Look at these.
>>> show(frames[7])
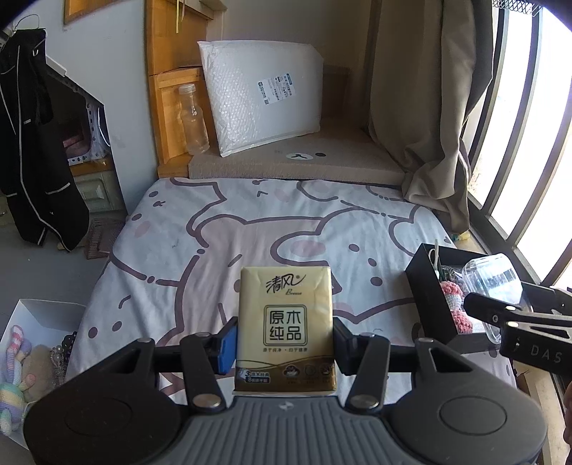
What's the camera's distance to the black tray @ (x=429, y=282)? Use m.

Roughly 0.37 metres from the viewpoint.

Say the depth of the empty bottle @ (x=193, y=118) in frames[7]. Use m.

It's about 0.56 metres away.

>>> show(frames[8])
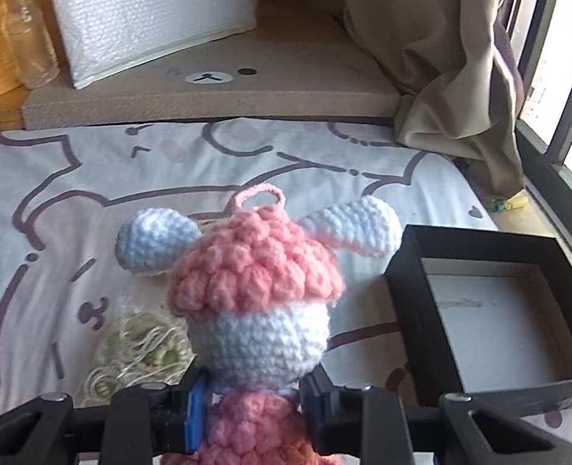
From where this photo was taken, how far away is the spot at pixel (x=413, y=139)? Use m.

0.64 metres from the camera.

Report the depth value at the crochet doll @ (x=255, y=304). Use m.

0.12 metres or so.

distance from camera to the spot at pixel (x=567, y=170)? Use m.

About 0.59 metres from the camera.

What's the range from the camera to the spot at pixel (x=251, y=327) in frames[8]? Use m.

0.12 metres from the camera.

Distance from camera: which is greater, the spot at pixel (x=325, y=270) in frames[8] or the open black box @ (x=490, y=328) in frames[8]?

I think the open black box @ (x=490, y=328) in frames[8].

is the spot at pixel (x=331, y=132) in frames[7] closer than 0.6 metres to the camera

No

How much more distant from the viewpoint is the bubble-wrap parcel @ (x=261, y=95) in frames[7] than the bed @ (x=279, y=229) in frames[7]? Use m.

Roughly 0.11 metres.

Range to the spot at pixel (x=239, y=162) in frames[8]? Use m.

Around 0.56 metres.

